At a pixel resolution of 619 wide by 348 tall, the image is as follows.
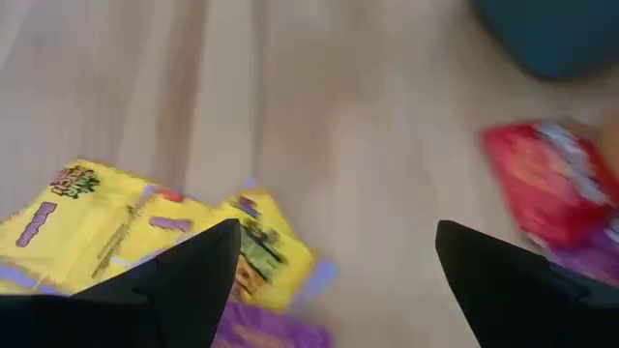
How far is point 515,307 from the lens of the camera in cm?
7.2

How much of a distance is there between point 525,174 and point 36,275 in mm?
289

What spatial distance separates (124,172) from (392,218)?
0.172 m

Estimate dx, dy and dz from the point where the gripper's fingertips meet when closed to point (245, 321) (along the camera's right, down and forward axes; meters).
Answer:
(-0.044, 0.054, 0.047)

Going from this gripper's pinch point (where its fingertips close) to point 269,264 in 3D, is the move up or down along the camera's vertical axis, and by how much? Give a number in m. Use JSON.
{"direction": "down", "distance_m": 0.029}

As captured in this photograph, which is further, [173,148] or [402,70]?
[402,70]

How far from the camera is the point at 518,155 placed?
0.209 meters

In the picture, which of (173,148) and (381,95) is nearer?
(173,148)

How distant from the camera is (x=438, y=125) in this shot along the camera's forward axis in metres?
0.225

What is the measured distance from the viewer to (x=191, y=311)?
0.072 m

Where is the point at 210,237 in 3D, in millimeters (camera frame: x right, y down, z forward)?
(-28, 17, 88)

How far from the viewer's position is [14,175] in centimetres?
19.7

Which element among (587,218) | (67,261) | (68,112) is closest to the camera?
(67,261)

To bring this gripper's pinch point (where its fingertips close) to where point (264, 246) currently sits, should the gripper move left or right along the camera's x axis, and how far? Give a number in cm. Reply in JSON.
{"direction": "left", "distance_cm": 3.6}

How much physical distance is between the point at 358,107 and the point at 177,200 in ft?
0.447

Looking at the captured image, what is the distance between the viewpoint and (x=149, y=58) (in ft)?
0.775

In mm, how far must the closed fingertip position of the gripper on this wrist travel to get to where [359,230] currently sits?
88

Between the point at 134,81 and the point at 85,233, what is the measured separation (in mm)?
115

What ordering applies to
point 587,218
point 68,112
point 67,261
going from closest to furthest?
1. point 67,261
2. point 587,218
3. point 68,112

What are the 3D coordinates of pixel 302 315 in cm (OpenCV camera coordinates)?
(-0.5, 7.7, 17.4)

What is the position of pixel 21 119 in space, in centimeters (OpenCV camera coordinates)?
(-19.7, -3.9, 21.2)

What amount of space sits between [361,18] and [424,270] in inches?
7.96

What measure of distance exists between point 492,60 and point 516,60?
17 mm

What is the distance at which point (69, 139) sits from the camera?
20.8cm

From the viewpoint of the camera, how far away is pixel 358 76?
23.8 cm

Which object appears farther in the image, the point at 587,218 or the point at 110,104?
the point at 110,104

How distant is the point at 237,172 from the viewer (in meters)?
0.205
